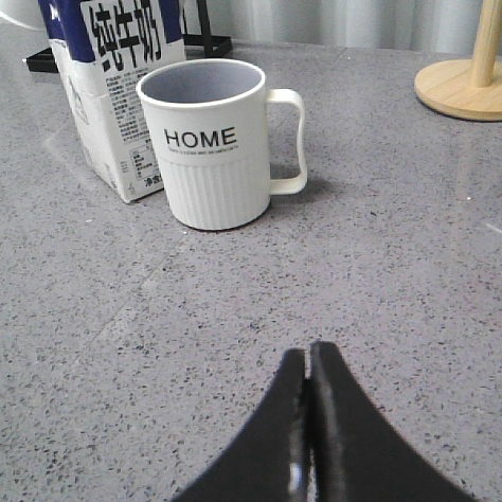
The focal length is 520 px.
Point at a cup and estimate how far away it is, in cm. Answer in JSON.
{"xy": [204, 106], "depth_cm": 28.8}
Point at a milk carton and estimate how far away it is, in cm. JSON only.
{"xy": [108, 42], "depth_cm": 32.4}
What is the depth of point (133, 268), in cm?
33.3
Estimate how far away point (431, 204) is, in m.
0.375
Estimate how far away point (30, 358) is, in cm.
27.5
